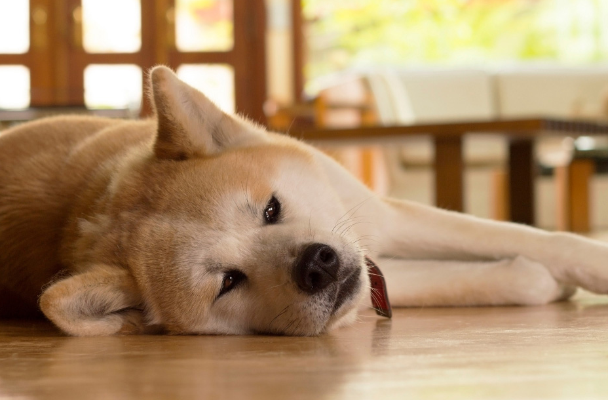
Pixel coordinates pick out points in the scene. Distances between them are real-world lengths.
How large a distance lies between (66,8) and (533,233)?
9.17m

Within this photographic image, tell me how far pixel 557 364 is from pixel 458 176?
3175 millimetres

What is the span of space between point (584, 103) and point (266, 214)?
804 cm

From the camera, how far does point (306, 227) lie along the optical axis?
1717 millimetres

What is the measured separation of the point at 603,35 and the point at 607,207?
456 cm

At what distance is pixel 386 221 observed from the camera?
215 centimetres

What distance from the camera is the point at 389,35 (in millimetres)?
12001

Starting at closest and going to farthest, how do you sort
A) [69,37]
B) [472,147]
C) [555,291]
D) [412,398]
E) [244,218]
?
[412,398], [244,218], [555,291], [472,147], [69,37]

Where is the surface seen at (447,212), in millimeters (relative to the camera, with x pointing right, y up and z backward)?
(375, -32, -2212)

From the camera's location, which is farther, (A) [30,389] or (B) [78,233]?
(B) [78,233]

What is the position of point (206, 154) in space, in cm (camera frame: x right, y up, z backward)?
(-21, 10, -182)

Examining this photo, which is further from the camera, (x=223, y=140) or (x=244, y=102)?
(x=244, y=102)

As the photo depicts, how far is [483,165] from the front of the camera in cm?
815

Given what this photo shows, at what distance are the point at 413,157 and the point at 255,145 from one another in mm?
6099

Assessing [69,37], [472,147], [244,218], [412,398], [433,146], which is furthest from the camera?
[69,37]

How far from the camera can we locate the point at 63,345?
1.58 meters

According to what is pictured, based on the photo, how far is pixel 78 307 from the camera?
1646mm

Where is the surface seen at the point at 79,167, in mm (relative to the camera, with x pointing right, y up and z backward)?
(-546, 79, -2022)

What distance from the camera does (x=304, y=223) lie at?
1.75 metres

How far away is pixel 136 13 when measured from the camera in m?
10.4

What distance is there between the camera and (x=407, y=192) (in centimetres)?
792

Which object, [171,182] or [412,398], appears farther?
[171,182]

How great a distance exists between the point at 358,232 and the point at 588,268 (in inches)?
22.3
